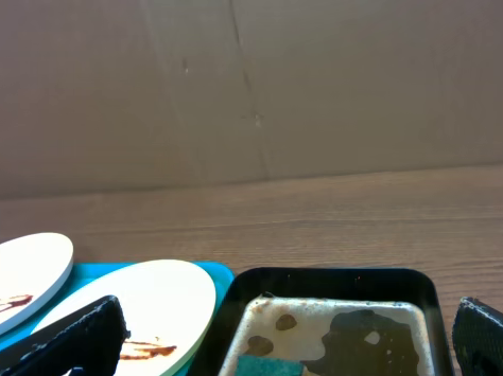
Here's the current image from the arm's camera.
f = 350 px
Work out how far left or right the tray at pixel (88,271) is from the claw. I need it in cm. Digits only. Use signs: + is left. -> 26
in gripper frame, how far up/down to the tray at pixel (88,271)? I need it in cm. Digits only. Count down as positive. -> 21
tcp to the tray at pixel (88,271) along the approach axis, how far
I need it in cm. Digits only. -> 29
